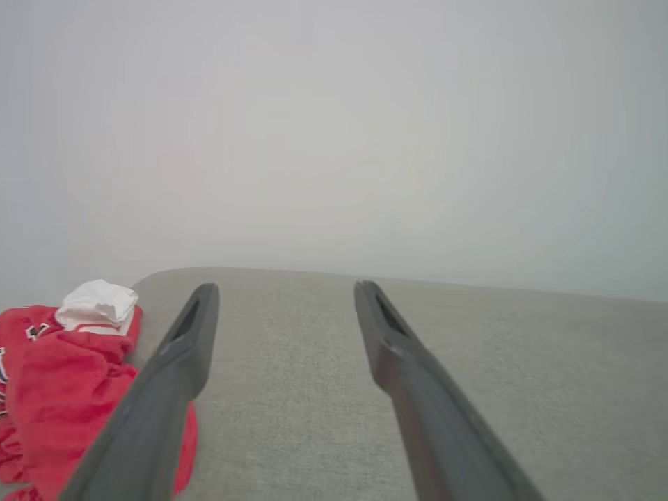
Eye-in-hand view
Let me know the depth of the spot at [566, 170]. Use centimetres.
The depth is 61.9 centimetres.
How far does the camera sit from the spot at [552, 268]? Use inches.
27.1 inches, roughly.
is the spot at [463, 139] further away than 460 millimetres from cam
Yes.
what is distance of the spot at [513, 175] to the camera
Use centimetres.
I'd say 62.0 centimetres.
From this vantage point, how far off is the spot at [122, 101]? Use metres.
It's about 0.533 metres away.
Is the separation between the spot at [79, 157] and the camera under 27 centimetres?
No.
